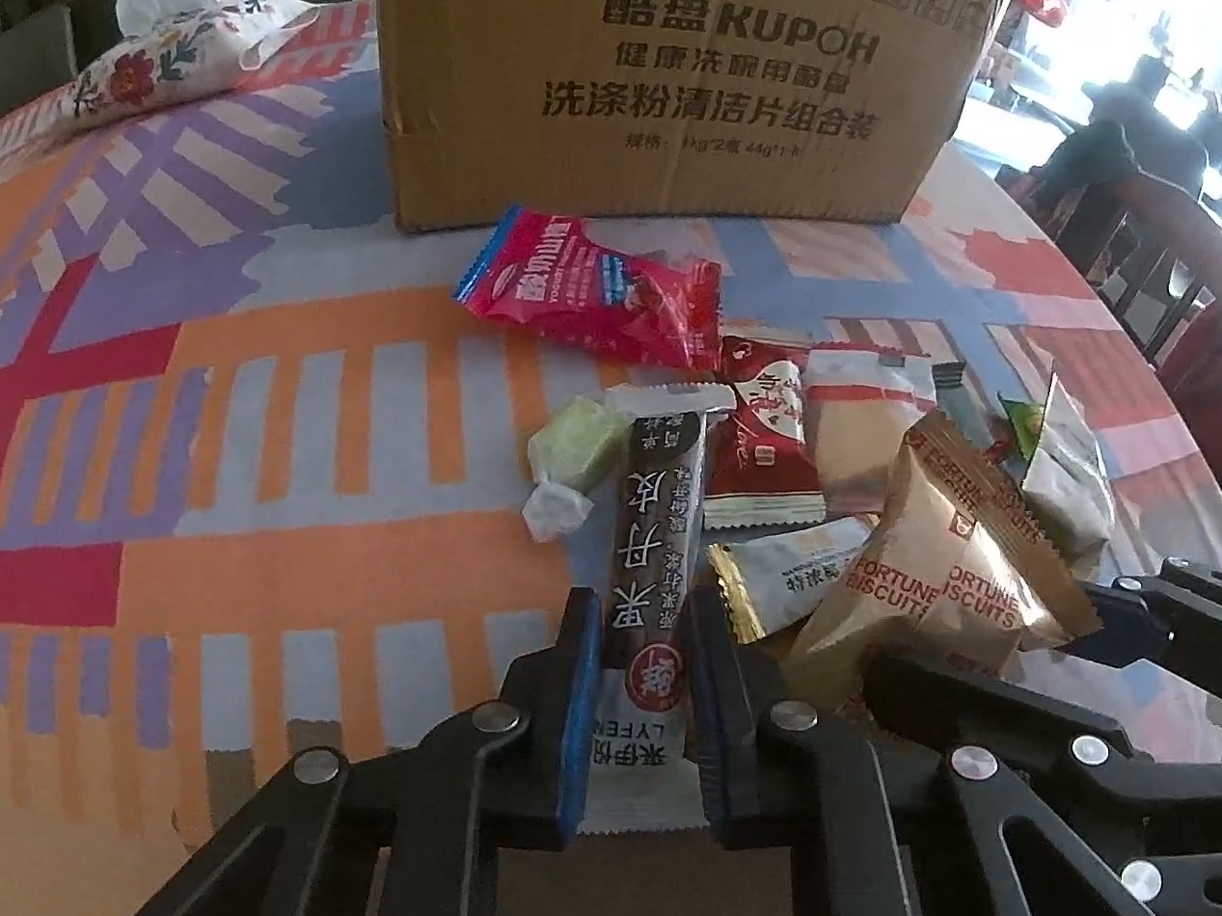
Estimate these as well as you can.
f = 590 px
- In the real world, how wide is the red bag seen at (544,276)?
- roughly 29 millimeters
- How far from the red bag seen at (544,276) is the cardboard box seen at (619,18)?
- roughly 86 millimeters
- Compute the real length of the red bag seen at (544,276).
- roughly 73 millimeters
